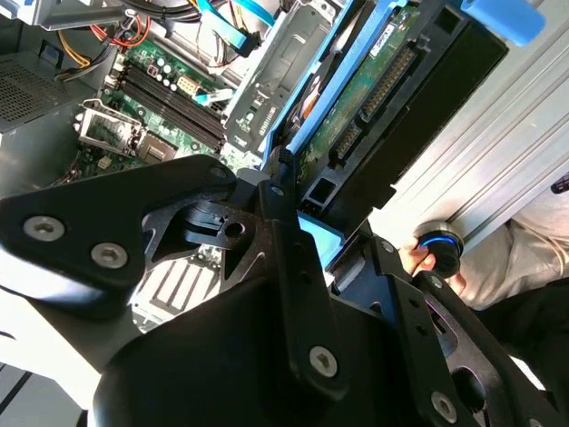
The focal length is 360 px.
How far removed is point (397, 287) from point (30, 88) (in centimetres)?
42.6

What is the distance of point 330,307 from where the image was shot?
0.079 meters

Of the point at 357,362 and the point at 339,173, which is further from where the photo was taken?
the point at 339,173

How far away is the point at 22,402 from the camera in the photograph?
1294 mm

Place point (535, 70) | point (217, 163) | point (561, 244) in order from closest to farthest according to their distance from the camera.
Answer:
point (217, 163) < point (535, 70) < point (561, 244)

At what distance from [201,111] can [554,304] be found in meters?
0.775

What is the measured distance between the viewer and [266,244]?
0.309ft

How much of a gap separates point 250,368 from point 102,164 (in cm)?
47.1

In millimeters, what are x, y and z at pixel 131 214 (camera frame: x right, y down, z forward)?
(-34, 0, 80)

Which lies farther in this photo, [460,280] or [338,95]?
[460,280]

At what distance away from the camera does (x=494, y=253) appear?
756mm

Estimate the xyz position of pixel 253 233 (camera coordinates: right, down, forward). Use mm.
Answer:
(-10, 6, 116)

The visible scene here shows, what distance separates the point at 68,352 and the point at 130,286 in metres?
0.015

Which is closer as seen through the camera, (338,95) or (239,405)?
(239,405)

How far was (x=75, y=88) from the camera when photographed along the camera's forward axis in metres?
0.412

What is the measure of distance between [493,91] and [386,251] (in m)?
0.361

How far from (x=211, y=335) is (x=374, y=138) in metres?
0.078

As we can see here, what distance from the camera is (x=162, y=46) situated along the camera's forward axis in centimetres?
39.5

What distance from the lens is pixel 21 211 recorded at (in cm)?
6.7

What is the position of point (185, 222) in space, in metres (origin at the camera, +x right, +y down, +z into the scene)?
(-0.029, 0.003, 0.106)

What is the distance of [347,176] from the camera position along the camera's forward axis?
122 mm

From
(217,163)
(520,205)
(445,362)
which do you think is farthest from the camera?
(520,205)

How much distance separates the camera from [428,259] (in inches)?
17.64
